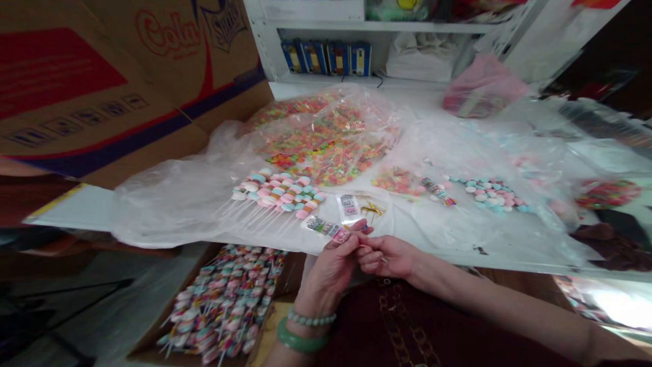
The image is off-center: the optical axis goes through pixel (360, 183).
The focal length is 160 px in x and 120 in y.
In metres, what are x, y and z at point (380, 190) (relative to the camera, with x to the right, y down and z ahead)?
(0.055, 0.025, 0.441)

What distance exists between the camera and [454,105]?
0.74 meters

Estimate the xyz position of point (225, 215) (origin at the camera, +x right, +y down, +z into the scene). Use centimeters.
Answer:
(-31.6, 10.0, 38.3)

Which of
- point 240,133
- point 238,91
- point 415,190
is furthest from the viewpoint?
point 238,91

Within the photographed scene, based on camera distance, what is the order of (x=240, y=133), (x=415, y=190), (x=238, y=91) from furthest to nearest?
(x=238, y=91)
(x=240, y=133)
(x=415, y=190)

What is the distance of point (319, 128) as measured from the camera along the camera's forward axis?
1.870 feet

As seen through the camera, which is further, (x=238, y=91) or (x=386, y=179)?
(x=238, y=91)

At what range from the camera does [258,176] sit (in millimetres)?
407

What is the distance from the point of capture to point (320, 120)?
55.8cm

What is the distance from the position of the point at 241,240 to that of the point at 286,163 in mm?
293

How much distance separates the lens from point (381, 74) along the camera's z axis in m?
1.06

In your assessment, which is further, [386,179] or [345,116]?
[345,116]

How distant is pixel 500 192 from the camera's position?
0.44m

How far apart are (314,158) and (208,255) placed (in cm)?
58.0

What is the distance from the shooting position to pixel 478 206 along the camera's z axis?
42.7cm

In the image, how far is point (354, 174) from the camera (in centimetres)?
49.6

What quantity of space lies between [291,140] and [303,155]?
0.08m

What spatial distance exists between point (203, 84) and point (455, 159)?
27.86 inches

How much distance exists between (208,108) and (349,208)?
58.1cm

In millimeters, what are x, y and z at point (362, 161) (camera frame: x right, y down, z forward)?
(8, -94, 520)

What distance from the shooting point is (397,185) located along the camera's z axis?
44.3 centimetres

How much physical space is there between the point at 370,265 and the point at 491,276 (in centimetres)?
82.3
